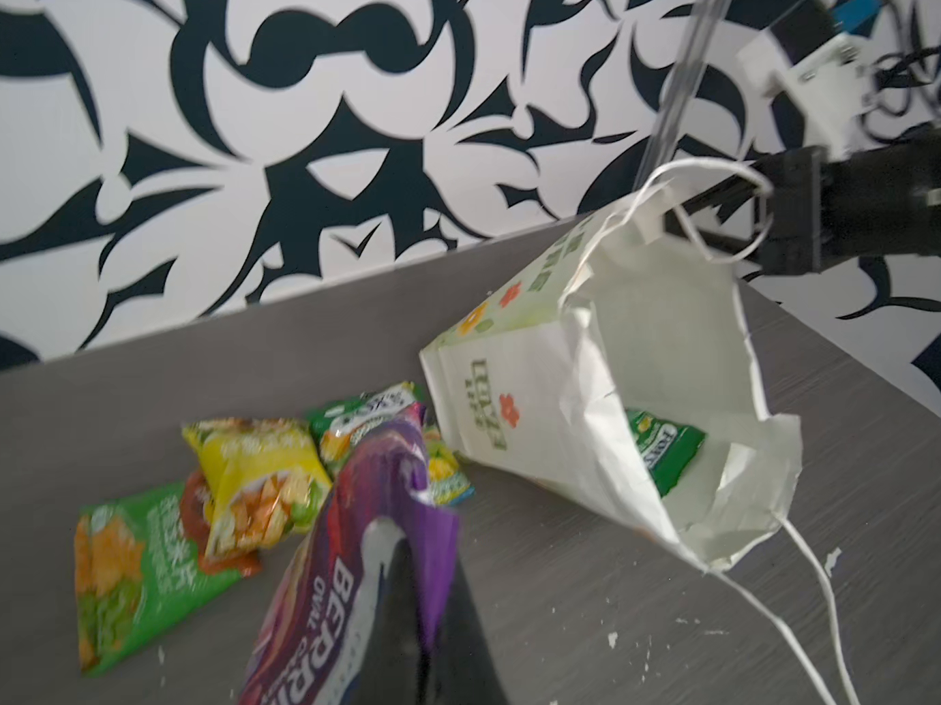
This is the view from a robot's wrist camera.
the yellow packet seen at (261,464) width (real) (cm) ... 9.8
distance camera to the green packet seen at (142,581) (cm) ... 37.8
